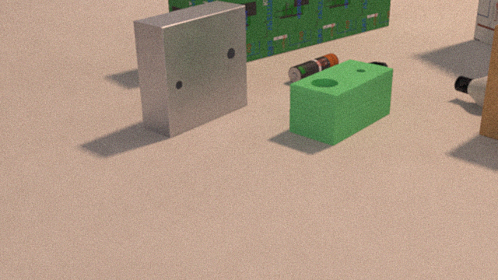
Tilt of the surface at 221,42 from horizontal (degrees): 90
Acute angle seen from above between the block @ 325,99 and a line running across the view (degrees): 48
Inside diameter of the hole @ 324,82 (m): 0.018
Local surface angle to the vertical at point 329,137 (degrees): 0
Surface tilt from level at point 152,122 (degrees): 90
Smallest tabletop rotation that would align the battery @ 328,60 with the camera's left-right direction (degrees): 46
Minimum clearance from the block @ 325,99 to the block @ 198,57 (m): 0.054
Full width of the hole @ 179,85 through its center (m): 0.006
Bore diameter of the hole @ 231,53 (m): 0.008
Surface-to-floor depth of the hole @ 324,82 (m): 0.005
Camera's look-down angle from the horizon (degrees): 24
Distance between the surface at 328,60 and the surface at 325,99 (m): 0.142
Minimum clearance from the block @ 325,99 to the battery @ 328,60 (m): 0.051
